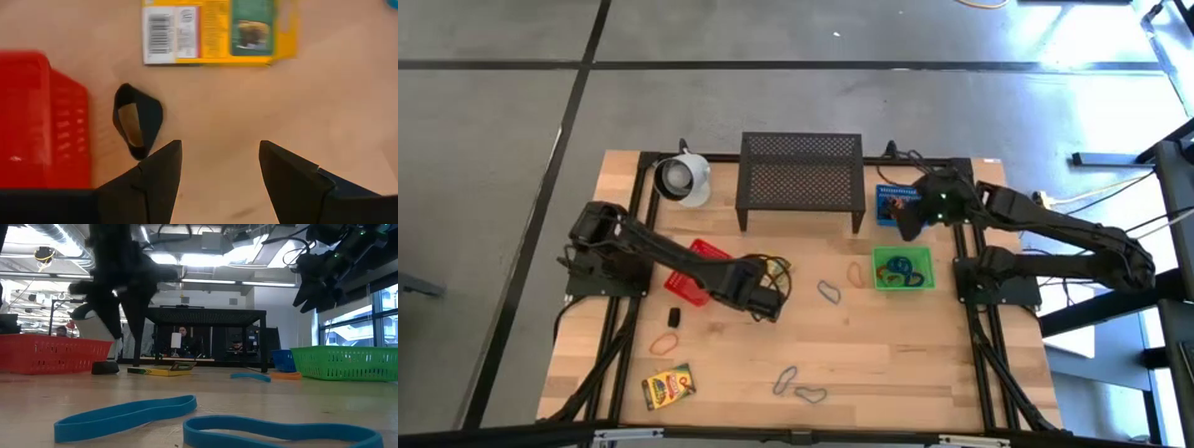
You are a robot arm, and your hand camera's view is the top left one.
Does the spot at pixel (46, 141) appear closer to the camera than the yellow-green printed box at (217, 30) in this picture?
Yep
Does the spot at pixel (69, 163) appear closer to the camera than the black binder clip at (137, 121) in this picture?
Yep
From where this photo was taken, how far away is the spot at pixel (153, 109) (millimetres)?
159 mm
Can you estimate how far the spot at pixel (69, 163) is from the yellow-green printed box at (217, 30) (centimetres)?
13.9 cm
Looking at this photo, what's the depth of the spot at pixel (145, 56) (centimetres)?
15.5 cm
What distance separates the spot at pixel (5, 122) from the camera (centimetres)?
16.2 cm
